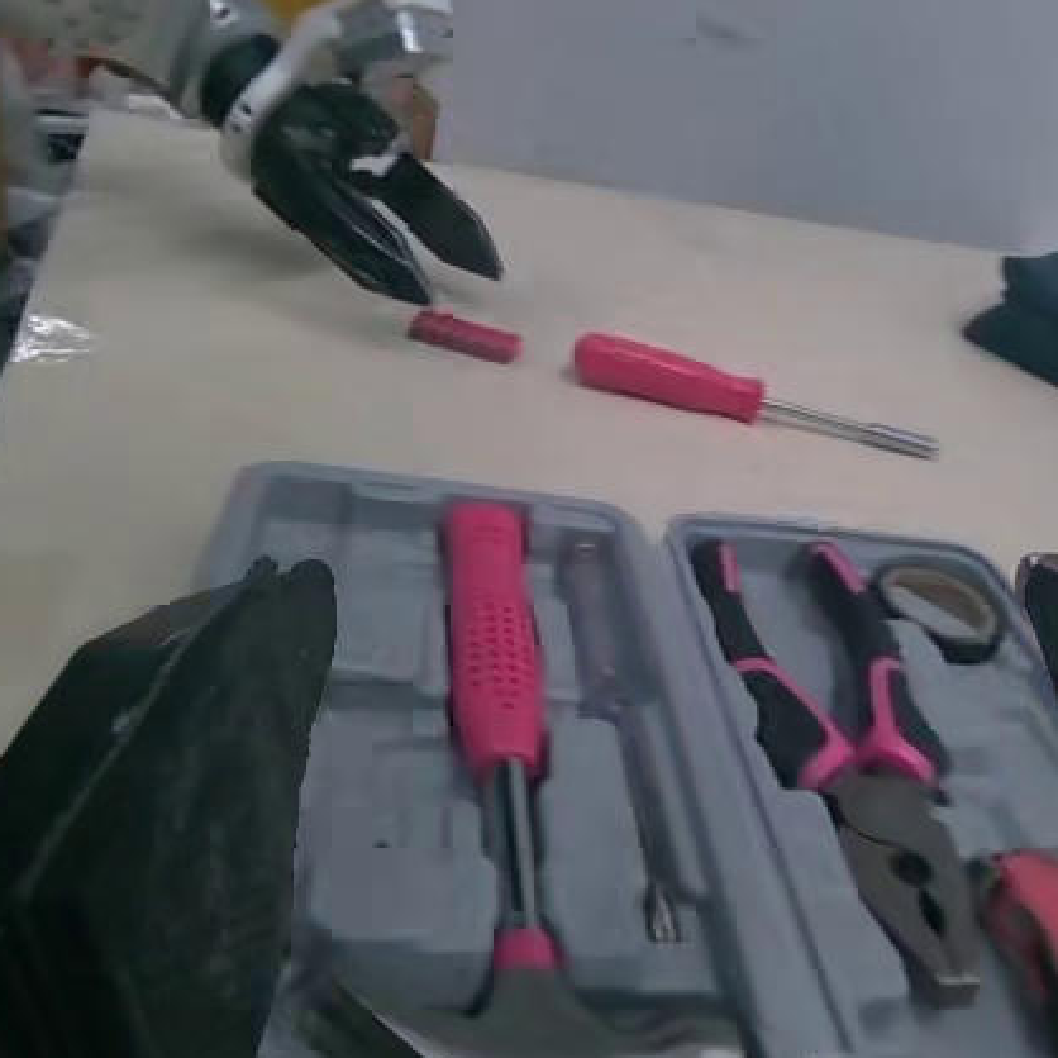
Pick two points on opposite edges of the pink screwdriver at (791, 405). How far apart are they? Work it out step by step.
Actual span ≈ 17.4 cm
Edges: (576, 355), (933, 439)
Span in the image = √((933 − 576)² + (439 − 355)²) = 367 px
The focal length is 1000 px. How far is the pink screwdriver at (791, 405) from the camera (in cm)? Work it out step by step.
Depth = focal length × actual span ÷ span in the image = 1000 × 17.4 ÷ 367 = 47.4 cm
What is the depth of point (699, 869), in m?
0.203
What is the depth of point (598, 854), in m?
0.212
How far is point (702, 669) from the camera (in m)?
0.254
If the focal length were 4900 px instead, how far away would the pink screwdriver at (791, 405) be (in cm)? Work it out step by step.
Depth = focal length × actual span ÷ span in the image = 4900 × 17.4 ÷ 367 = 232.3 cm
